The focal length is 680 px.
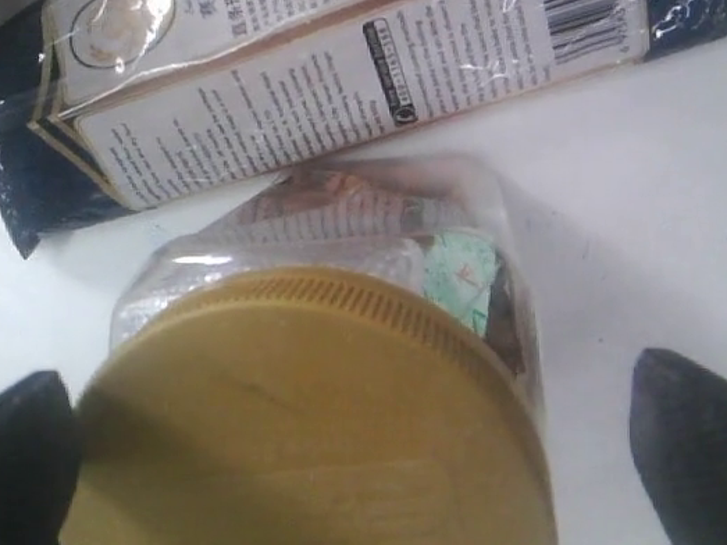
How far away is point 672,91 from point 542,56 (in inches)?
2.01

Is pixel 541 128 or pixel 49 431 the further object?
pixel 541 128

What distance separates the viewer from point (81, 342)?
30.9 cm

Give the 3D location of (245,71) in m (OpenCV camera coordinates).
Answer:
(-0.041, -0.070, 0.233)

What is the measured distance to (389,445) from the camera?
0.383 feet

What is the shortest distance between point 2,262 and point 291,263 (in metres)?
0.232

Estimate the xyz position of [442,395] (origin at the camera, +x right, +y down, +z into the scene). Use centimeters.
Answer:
(1.3, 2.0, 11.3)

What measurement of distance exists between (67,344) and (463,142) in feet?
0.648

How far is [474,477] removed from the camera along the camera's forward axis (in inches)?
4.58

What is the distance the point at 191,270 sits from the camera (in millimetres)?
149

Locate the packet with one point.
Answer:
(341, 53)

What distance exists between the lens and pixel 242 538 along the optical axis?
12.7cm

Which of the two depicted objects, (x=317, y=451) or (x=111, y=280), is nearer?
(x=317, y=451)

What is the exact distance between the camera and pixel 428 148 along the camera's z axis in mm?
260

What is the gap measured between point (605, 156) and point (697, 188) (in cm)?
3.4

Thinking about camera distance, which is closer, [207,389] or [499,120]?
[207,389]

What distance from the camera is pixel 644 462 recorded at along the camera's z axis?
12.0 centimetres

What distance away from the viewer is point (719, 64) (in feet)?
0.785
